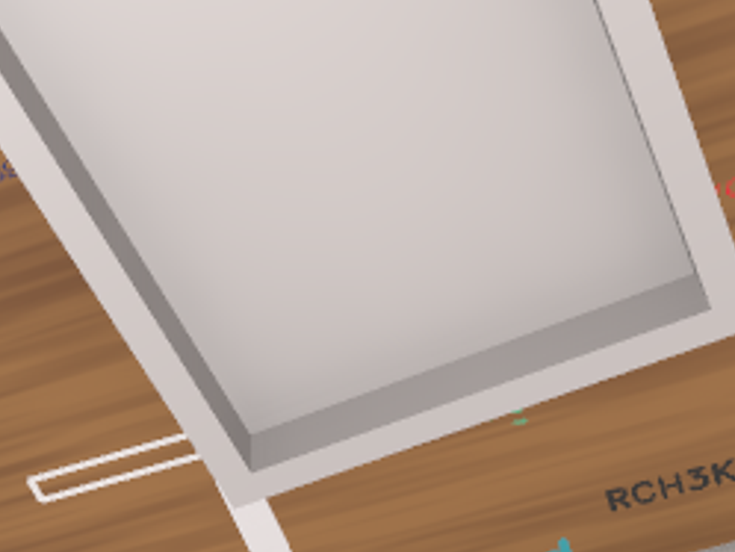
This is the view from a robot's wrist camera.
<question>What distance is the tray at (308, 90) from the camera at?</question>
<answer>About 27.0 centimeters</answer>
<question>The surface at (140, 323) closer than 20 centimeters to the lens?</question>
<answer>No</answer>
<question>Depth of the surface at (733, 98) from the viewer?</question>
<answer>About 28.2 centimeters</answer>
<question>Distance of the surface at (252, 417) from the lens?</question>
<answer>About 31.1 centimeters</answer>
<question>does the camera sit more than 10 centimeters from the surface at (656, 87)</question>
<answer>Yes</answer>
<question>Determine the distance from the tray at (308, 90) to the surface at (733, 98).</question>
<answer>About 7.7 centimeters</answer>
